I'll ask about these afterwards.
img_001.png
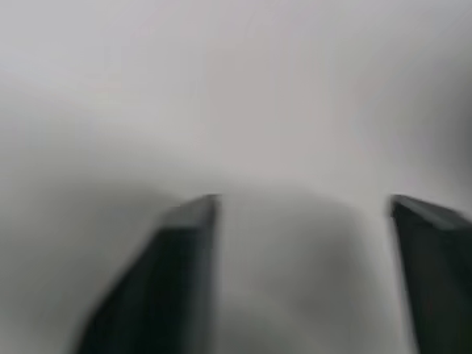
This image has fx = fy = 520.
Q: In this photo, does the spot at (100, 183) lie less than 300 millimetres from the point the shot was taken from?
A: yes
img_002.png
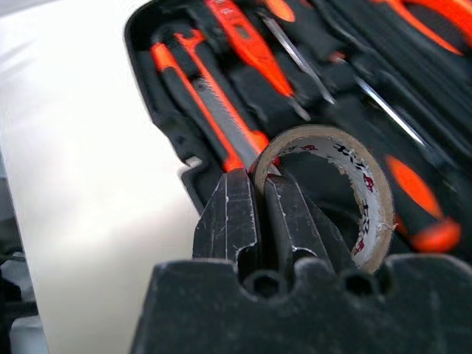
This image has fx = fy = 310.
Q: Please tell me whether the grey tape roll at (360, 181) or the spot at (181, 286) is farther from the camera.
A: the grey tape roll at (360, 181)
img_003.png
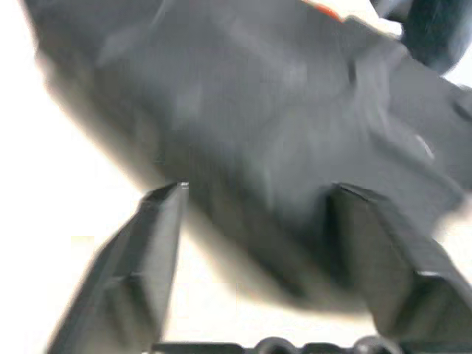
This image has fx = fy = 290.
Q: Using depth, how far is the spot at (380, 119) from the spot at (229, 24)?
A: around 96 millimetres
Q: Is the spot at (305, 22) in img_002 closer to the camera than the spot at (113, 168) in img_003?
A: no
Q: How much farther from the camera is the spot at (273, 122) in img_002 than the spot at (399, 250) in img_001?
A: 81 millimetres
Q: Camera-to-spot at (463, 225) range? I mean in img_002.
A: around 148 millimetres
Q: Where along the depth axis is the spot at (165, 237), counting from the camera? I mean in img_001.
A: around 82 millimetres
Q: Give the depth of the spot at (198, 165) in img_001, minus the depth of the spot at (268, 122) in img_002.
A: -57 millimetres
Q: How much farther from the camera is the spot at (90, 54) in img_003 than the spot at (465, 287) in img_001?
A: 65 millimetres
